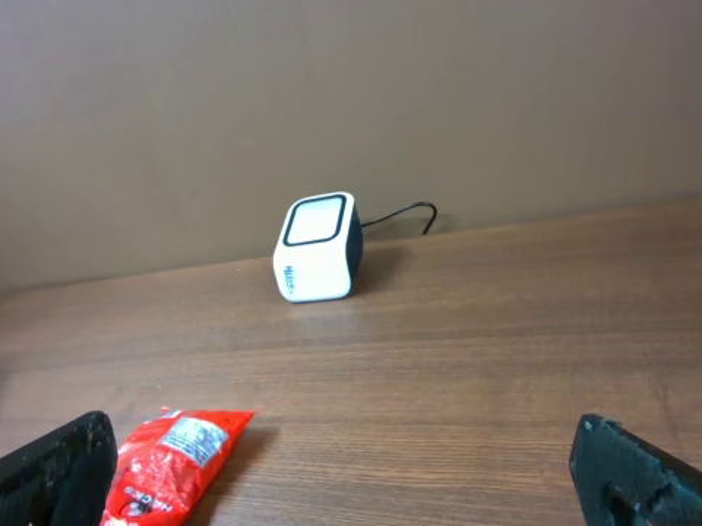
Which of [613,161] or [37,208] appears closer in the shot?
[613,161]

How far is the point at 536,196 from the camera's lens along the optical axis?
58.5cm

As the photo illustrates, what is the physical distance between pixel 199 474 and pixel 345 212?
1.060 ft

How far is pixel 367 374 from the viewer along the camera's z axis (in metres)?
0.406

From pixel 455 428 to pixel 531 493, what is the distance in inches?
2.64

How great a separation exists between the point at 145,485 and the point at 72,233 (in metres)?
0.621

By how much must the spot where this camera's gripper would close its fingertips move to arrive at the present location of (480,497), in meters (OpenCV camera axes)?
(0.078, 0.104, 0.185)

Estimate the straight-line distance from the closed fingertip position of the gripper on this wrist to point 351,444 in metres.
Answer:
0.264

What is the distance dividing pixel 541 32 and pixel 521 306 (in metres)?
0.292

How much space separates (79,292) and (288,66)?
0.520 metres

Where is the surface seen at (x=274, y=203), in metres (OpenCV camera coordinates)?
(-0.109, -0.084, 0.674)

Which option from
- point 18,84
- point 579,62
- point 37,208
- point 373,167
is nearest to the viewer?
point 579,62

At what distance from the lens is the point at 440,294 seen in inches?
19.27

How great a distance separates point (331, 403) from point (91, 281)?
638mm

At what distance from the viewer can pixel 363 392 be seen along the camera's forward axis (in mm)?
388

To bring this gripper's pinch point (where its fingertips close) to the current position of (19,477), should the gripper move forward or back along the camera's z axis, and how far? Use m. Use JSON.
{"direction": "back", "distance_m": 0.028}

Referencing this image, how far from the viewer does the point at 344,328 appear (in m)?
0.482

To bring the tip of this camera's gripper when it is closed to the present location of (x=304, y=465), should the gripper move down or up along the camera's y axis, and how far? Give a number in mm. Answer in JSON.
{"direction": "down", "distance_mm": 108}

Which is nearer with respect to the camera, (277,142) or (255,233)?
(277,142)

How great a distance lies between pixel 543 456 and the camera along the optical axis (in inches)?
11.54

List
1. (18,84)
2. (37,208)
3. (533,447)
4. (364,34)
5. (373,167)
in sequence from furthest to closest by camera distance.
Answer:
(37,208), (18,84), (373,167), (364,34), (533,447)

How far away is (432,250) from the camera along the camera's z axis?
584 mm

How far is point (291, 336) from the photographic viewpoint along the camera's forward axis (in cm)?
49.0

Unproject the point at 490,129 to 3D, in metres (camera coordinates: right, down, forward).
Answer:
(0.164, -0.157, 0.558)

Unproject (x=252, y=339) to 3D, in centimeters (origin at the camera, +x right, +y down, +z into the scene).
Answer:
(-10.6, 8.2, 50.7)

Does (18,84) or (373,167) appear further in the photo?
(18,84)

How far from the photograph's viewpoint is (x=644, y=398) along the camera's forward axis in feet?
1.024
